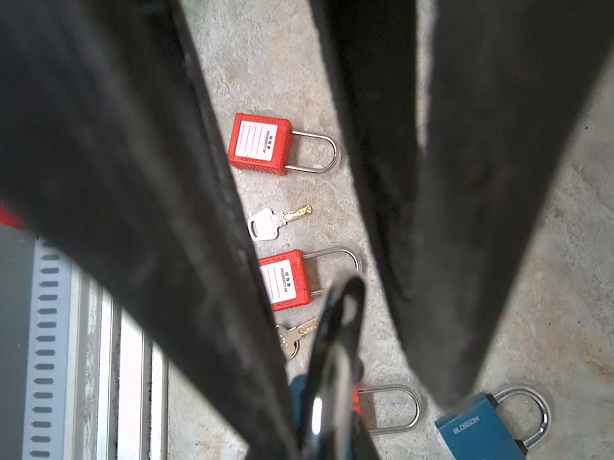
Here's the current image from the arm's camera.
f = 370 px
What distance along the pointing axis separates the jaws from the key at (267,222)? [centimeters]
Approximately 21.1 cm
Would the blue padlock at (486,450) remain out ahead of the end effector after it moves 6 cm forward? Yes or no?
Yes
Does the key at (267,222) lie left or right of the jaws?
Left
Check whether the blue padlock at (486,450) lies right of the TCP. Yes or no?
Yes
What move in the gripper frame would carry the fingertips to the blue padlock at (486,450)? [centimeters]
12.4 cm right, 14.3 cm down, 9.1 cm forward
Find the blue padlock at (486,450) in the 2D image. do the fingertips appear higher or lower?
Higher
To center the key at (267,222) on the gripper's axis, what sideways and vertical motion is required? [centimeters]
2.5 cm left, 4.6 cm down
